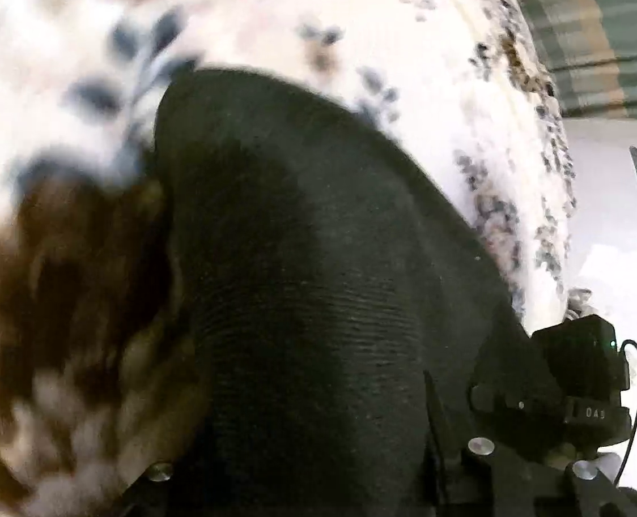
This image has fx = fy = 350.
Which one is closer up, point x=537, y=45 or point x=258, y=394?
Point x=258, y=394
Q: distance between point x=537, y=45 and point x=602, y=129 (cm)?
45.0 cm
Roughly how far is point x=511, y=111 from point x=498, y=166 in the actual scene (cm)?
16.1 cm
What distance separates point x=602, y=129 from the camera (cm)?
103.5 cm
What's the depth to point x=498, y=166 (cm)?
38.4 cm
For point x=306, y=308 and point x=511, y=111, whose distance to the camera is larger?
Point x=511, y=111
